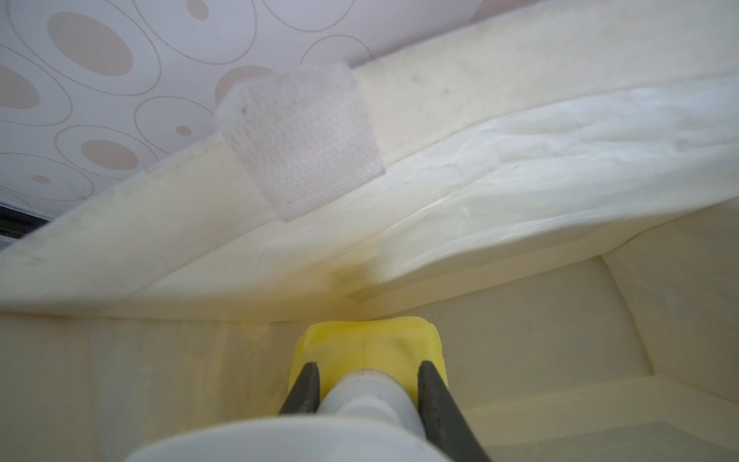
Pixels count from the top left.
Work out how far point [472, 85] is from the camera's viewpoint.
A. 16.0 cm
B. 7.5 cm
B
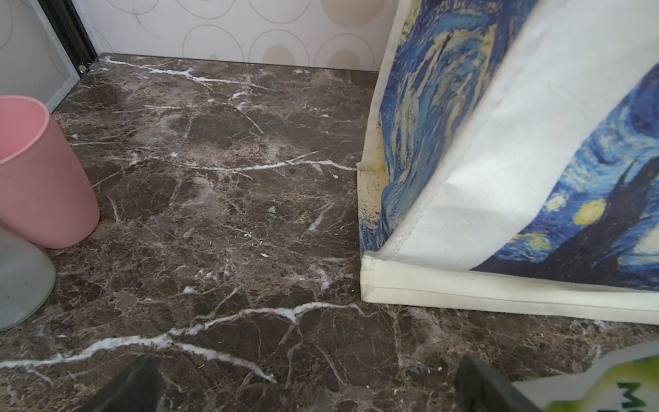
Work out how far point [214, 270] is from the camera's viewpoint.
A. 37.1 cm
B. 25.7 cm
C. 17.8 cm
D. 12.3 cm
B
